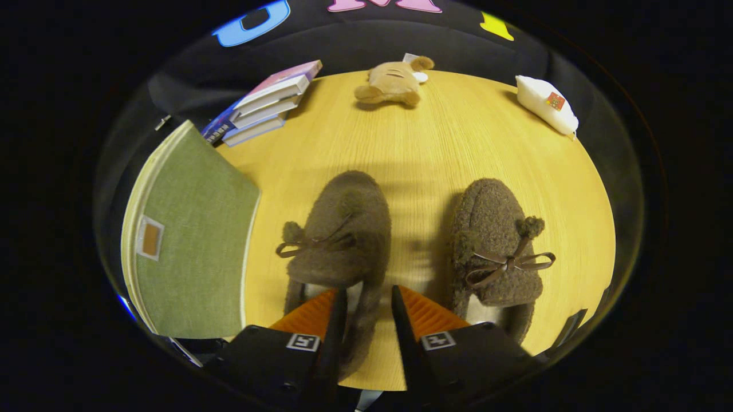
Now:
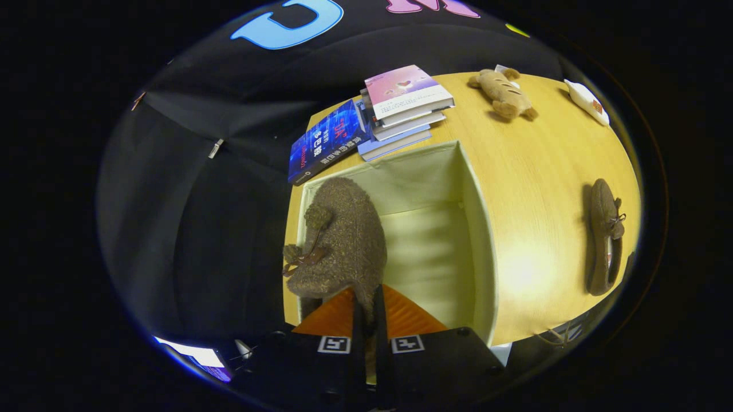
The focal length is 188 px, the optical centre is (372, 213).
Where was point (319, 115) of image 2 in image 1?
hidden
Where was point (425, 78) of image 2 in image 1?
[302, 71]
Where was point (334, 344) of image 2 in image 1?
on the gripper
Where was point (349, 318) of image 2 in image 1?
on the gripper
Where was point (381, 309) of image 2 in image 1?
on the gripper
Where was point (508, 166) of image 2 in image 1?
[329, 155]
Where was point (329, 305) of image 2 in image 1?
on the gripper
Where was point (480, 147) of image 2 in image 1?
[315, 135]
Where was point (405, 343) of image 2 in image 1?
on the gripper
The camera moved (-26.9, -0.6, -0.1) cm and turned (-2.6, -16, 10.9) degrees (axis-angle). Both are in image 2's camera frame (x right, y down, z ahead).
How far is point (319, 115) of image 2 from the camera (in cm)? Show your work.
In image 1: hidden, so can't triangulate
Depth by eye ≈ 63.2 cm
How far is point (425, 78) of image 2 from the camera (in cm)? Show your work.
In image 1: (302, 71)
Lens distortion: too large to triangulate
Depth by eye ≈ 31.4 cm
